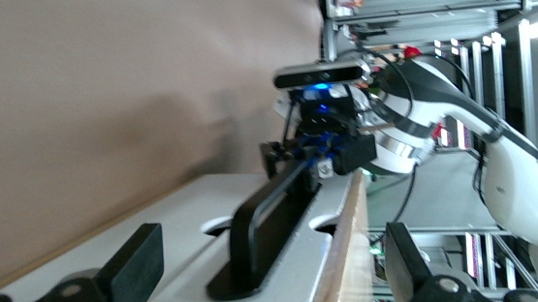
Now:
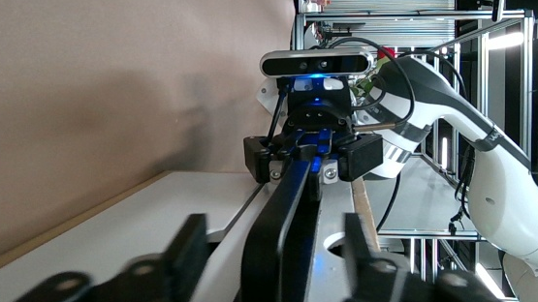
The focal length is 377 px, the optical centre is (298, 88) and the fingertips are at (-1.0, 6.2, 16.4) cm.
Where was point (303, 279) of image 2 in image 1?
[281, 245]
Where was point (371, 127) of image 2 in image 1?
[377, 127]
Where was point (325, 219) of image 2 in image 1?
[318, 206]
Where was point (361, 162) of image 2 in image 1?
[353, 158]
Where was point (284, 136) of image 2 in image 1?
[295, 139]
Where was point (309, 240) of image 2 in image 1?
[296, 220]
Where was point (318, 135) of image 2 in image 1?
[320, 137]
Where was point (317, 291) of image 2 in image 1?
[291, 253]
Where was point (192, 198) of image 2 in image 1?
[218, 195]
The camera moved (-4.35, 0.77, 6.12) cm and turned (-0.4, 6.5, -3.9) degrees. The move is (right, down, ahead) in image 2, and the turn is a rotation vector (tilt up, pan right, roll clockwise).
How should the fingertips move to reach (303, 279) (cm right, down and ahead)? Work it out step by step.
Match in image 1: (281, 245)
Lens distortion: small
Without the rotation = (281, 245) rotated by (0.4, -6.5, 3.9) degrees = (227, 241)
Shift in x = 227 - 303 = -76 px
Pixels from centre = 227 - 298 = -71 px
Depth = (focal length × move right - pixels from centre × move ahead) / shift = (377 × (-4.35) - (-71) × 6.12) / (-76) = (-1639.95 - (-434.52)) / (-76) = -1205.43 / (-76) = 15.9 cm
Right of the camera = (x - centre x) × depth / focal length = (303 - 298) × 15.9 / 377 = 0.2 cm
Down from the camera = (y - centre y) × depth / focal length = (279 - 88) × 15.9 / 377 = 8.1 cm
From the fingertips = (right, down, depth) - fingertips = (0.2, 8.1, 15.9) - (-1.0, 6.2, 16.4) = (1.2, 1.9, -0.5) cm
If I closed now, would that point be between the fingertips? no
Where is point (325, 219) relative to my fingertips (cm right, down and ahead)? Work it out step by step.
Match in image 1: (318, 206)
Lens distortion: small
Without the rotation = (318, 206) rotated by (0.4, -6.5, 3.9) degrees = (267, 203)
Shift in x = 267 - 325 = -58 px
Pixels from centre = 267 - 298 = -31 px
Depth = (focal length × move right - pixels from centre × move ahead) / shift = (377 × (-4.35) - (-31) × 6.12) / (-58) = (-1639.95 - (-189.72)) / (-58) = -1450.23 / (-58) = 25.0 cm
Right of the camera = (x - centre x) × depth / focal length = (325 - 298) × 25.0 / 377 = 1.8 cm
Down from the camera = (y - centre y) × depth / focal length = (219 - 88) × 25.0 / 377 = 8.7 cm
From the fingertips = (right, down, depth) - fingertips = (1.8, 8.7, 25.0) - (-1.0, 6.2, 16.4) = (2.8, 2.5, 8.6) cm
If I closed now, would that point be between the fingertips? no
